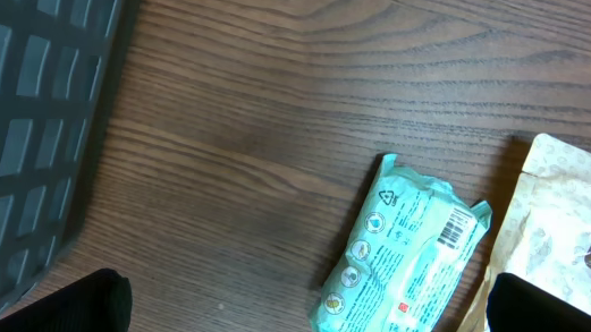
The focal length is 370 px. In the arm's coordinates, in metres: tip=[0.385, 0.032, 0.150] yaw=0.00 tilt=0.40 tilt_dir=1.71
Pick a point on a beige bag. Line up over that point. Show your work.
Beige bag: at (581, 238)
Going straight down, the gripper lands at: (316, 197)
Offset right in the image ≈ 0.145 m
Offset up in the image ≈ -0.012 m
Image right, in the arm's axes = (cos(yaw), sin(yaw)) = (cos(0.00), sin(0.00)) = (1.000, 0.000)
Image up, in the arm's axes = (-sin(yaw), cos(yaw)) = (0.000, 1.000)
Move = offset right × image right + offset up × image up = 0.145 × (1.000, 0.000) + (-0.012) × (0.000, 1.000) = (0.145, -0.012) m
Target = tip + move = (0.385, 0.032) + (0.145, -0.012) = (0.530, 0.020) m
Distance to move = √(0.145² + (-0.012)²) = 0.145 m
Lined up before moving (within 0.02 m)? 0.145 ≥ 0.02, so no
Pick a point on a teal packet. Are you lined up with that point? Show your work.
Teal packet: at (389, 286)
Going straight down, the gripper lands at: (316, 197)
Offset right in the image ≈ 0.047 m
Offset up in the image ≈ -0.051 m
Image right, in the arm's axes = (cos(yaw), sin(yaw)) = (cos(0.00), sin(0.00)) = (1.000, 0.000)
Image up, in the arm's axes = (-sin(yaw), cos(yaw)) = (0.000, 1.000)
Move = offset right × image right + offset up × image up = 0.047 × (1.000, 0.000) + (-0.051) × (0.000, 1.000) = (0.047, -0.051) m
Target = tip + move = (0.385, 0.032) + (0.047, -0.051) = (0.432, -0.019) m
Distance to move = √(0.047² + (-0.051)²) = 0.069 m
Lined up (within 0.02 m)? 0.069 ≥ 0.02, so no
